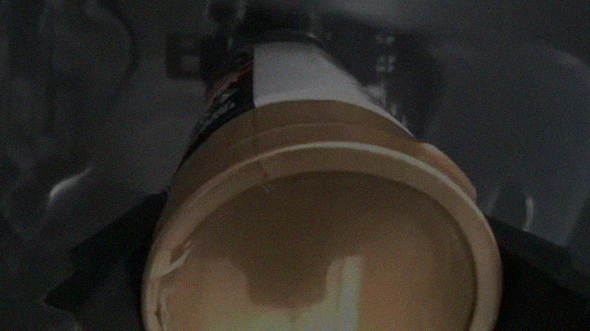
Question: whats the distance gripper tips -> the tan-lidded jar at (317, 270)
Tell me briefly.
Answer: I estimate 2.9 centimeters.

